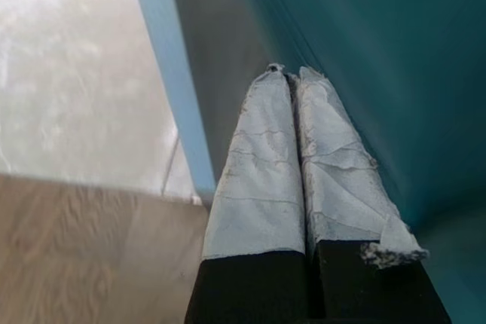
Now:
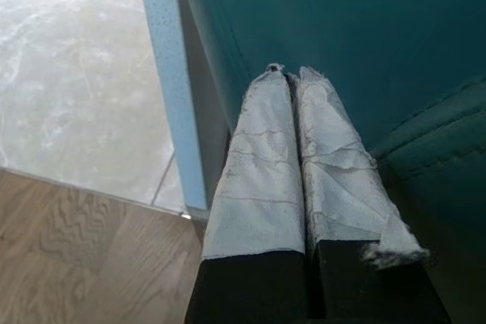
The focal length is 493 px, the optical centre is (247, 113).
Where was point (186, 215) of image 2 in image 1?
[197, 201]
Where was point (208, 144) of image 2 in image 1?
[213, 125]
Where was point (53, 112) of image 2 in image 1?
[50, 112]
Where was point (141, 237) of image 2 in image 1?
[155, 226]
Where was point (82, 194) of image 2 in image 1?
[91, 191]
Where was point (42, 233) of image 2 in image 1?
[57, 233]
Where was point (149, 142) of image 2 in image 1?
[150, 132]
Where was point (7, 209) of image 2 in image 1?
[17, 214]
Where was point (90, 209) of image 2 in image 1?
[101, 205]
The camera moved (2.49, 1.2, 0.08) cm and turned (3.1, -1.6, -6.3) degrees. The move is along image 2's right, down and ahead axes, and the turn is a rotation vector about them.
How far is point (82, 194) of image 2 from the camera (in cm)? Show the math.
Same point in image 1: (91, 191)
Lens distortion: small
Without the rotation = (91, 191) rotated by (-3.1, 1.6, 6.3) degrees = (96, 201)
Shift in x = 96 - 82 = 14 px
Pixels from centre = 96 - 247 = -151 px
Depth = (focal length * move right - pixels from centre * move ahead) / shift = (493 * 2.49 - (-151) * 0.08) / 14 = (1227.57 - (-12.08)) / 14 = 1239.65 / 14 = 88.5 cm
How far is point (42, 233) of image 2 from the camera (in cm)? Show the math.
Same point in image 1: (57, 233)
Lens distortion: small
Without the rotation = (57, 233) rotated by (-3.1, 1.6, 6.3) degrees = (57, 239)
Shift in x = 57 - 42 = 15 px
Pixels from centre = 57 - 247 = -190 px
Depth = (focal length * move right - pixels from centre * move ahead) / shift = (493 * 2.49 - (-190) * 0.08) / 15 = (1227.57 - (-15.2)) / 15 = 1242.77 / 15 = 82.9 cm
